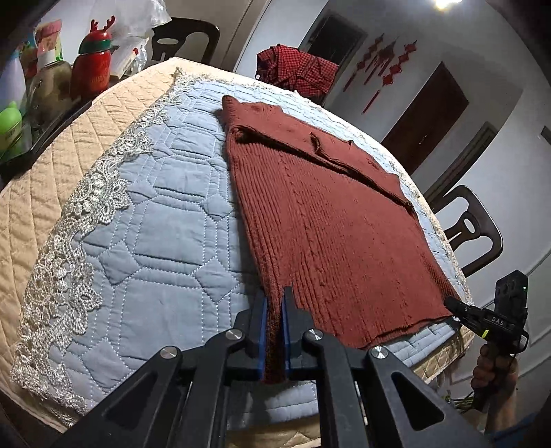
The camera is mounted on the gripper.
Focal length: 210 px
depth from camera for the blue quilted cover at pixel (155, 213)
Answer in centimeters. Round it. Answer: It's about 14 cm away.
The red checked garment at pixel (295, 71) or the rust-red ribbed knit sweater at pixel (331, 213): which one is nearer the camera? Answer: The rust-red ribbed knit sweater, it seems.
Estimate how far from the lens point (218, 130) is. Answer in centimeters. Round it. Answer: Roughly 24 cm from the viewpoint.
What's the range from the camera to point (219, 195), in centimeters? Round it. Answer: I'd estimate 18 cm.
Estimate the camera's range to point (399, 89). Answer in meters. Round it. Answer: About 1.88 m from the camera.
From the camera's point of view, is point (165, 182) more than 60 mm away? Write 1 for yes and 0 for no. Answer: 1
